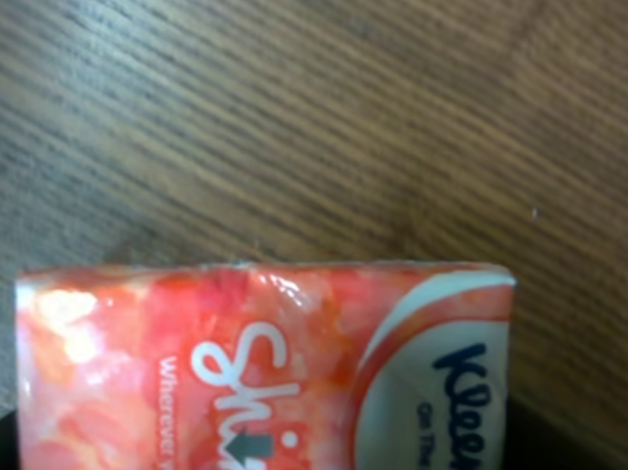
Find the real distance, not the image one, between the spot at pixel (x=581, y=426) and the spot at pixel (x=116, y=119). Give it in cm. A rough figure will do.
12 cm.
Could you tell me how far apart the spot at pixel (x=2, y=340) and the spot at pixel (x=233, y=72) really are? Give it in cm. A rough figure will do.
7 cm.
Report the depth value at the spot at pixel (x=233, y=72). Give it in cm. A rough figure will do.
9 cm.
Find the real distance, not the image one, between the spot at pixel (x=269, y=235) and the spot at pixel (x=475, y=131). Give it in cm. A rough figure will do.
5 cm.
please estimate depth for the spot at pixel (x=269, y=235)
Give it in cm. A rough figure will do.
10 cm.
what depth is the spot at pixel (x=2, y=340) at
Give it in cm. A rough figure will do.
9 cm.
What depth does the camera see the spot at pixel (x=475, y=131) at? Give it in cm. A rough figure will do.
10 cm.
